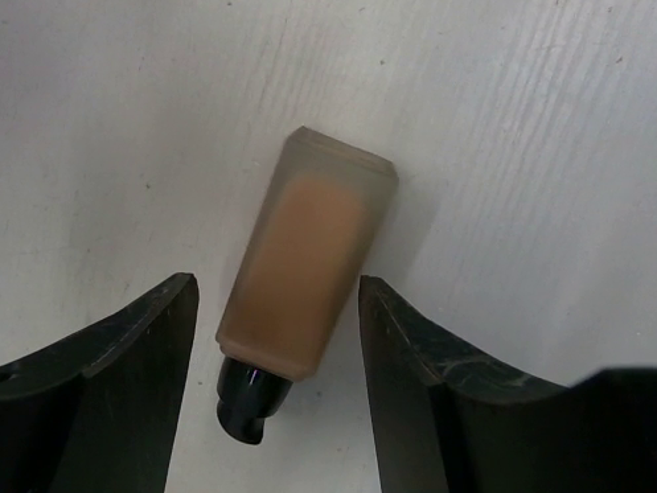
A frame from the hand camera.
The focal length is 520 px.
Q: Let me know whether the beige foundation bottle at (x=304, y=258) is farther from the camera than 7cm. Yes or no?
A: yes
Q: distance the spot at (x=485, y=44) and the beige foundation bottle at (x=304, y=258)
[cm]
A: 8.1cm
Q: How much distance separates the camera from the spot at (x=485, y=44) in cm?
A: 15.1cm
